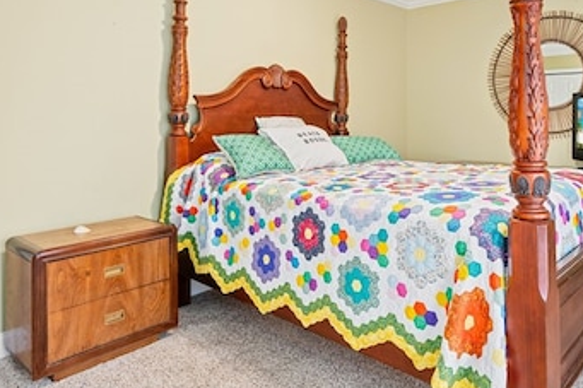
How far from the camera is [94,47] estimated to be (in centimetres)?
292

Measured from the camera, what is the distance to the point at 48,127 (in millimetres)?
2828

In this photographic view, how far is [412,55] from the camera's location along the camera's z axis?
4.76 meters

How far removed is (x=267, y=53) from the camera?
373 cm

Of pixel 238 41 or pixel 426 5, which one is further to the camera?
pixel 426 5

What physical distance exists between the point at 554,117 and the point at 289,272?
9.11 ft

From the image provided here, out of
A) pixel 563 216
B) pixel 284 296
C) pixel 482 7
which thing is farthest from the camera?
pixel 482 7

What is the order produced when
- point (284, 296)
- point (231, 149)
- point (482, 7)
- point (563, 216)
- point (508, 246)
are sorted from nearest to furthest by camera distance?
point (508, 246)
point (563, 216)
point (284, 296)
point (231, 149)
point (482, 7)

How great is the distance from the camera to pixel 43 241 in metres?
2.60

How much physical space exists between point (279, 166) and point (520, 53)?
1886mm

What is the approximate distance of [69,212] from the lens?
295 centimetres

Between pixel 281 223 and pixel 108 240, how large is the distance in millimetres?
847

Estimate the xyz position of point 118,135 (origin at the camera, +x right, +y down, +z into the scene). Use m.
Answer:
(-0.99, -0.37, 3.08)

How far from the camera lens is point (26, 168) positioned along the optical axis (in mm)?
2789

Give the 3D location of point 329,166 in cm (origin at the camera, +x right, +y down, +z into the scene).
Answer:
(27, -19, 326)

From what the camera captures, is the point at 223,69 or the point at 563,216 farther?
the point at 223,69

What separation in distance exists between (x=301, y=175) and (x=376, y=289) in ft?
3.65

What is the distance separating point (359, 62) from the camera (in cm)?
440

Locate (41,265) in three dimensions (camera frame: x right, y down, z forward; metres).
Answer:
(-1.06, 0.29, 2.42)

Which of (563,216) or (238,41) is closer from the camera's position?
(563,216)

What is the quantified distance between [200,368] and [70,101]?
1594mm

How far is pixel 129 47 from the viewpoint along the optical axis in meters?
3.05

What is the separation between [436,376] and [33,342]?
1.79m
